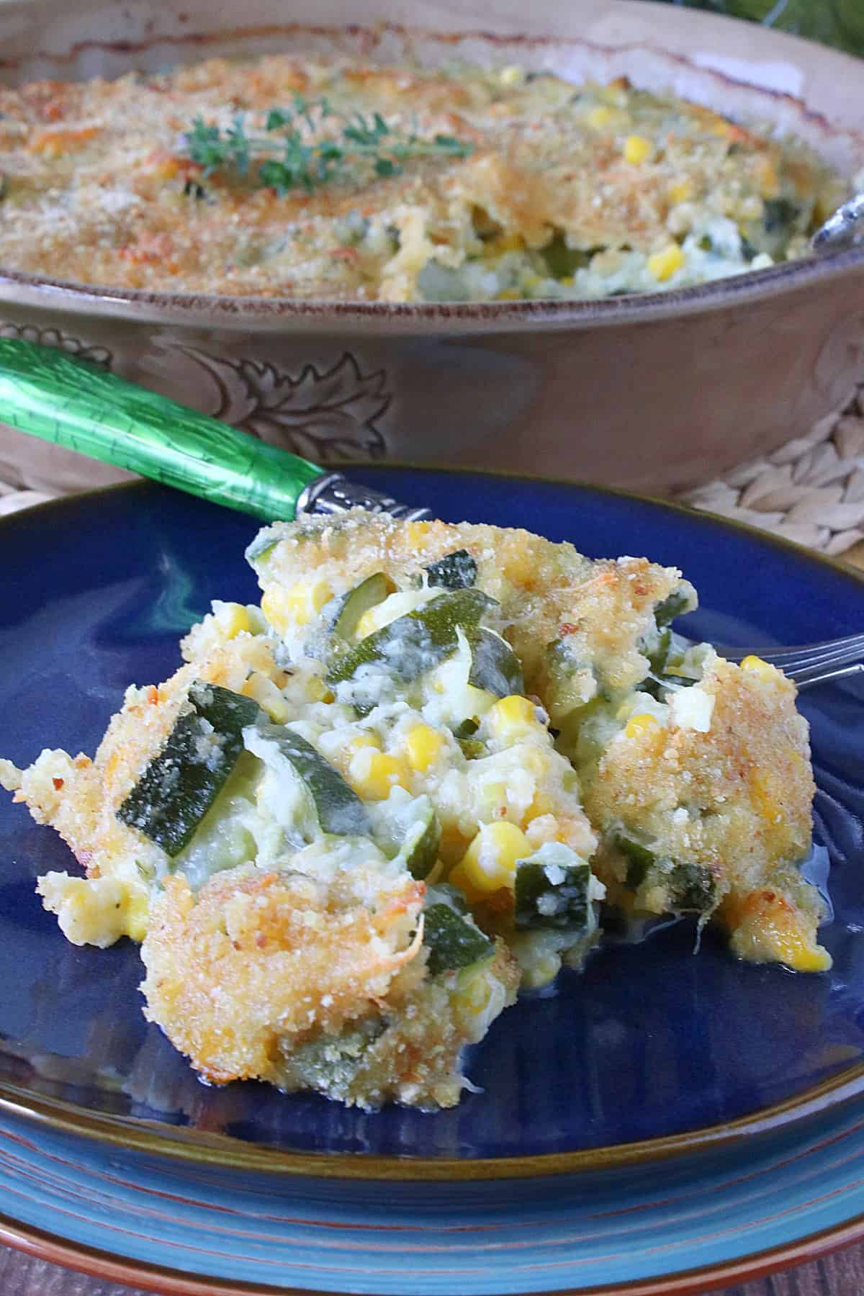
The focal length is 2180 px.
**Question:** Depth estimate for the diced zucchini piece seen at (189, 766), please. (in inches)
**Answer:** 14.0 in

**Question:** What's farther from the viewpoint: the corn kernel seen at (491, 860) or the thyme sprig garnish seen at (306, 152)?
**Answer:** the thyme sprig garnish

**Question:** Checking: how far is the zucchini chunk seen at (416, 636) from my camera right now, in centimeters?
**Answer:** 37.3 cm

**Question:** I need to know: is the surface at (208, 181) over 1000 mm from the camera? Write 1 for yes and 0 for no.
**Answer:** 0

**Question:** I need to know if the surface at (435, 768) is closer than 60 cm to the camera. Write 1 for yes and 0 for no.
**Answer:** 1

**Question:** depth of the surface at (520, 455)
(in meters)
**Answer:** 0.538 m

